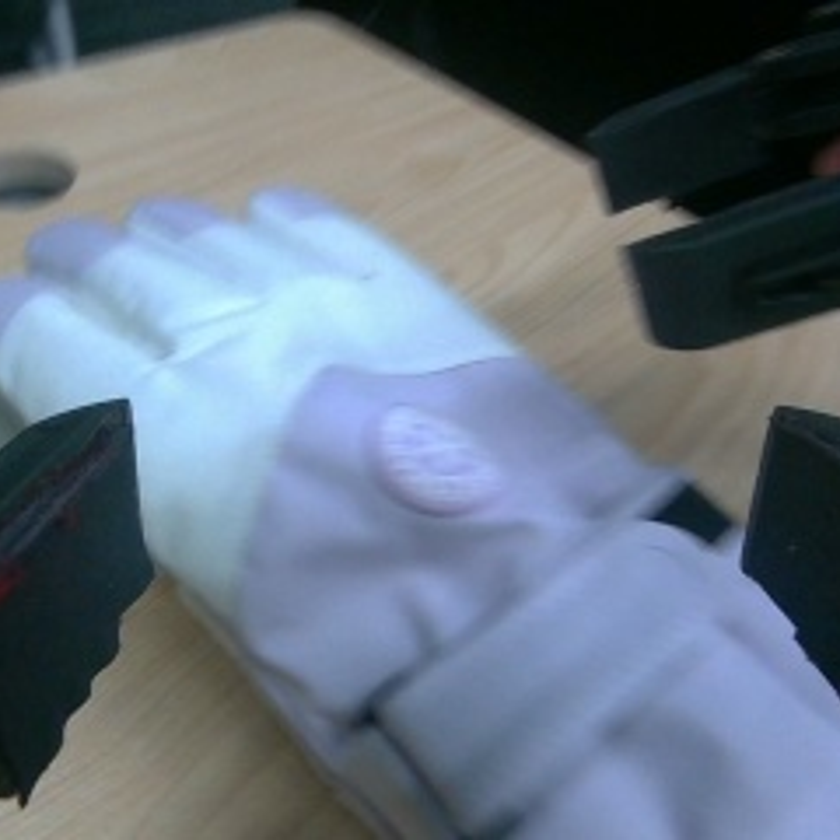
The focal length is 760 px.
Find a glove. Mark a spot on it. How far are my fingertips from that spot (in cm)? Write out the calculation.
Where the fingertips would meet: pixel (439, 471), depth ≈ 11.4 cm
Glove: pixel (404, 460), depth ≈ 15.6 cm
Forward = object depth - fingertip depth = 15.6 - 11.4 = 4.2 cm
Right of the fingertips ≈ -0.4 cm
Down from the fingertips ≈ 0.1 cm
Distance = √(forward² + right² + down²) = √(4.2² + (-0.4)² + 0.1²) = 4.2 cm
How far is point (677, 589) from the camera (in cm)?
14.5
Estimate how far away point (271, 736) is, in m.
0.192
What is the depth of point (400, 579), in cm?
15.6
